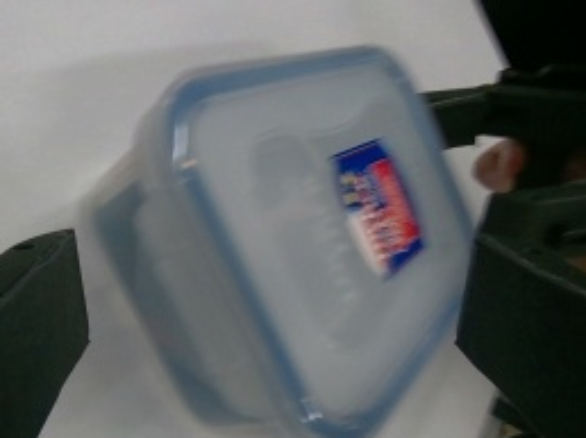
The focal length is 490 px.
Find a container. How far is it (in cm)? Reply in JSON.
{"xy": [282, 228], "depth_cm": 11.2}
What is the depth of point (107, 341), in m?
0.13
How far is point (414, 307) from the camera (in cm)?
13.9
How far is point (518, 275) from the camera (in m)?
0.09
